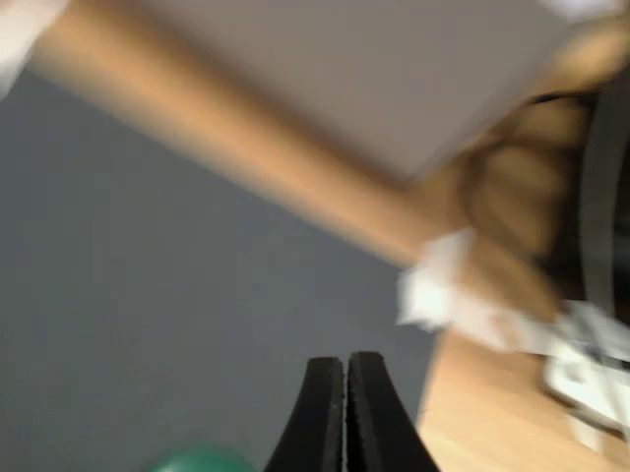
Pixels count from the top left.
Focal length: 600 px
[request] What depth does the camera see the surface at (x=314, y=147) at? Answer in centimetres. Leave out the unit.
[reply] 47.2
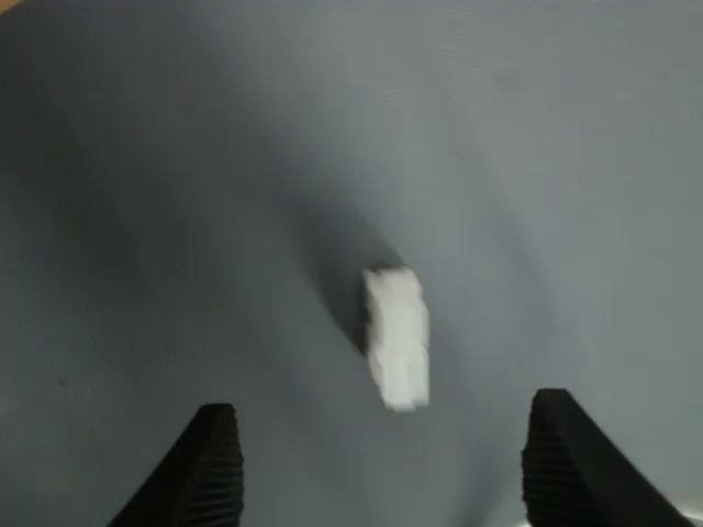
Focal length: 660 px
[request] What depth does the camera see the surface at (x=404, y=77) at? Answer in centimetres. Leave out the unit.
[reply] 14.7
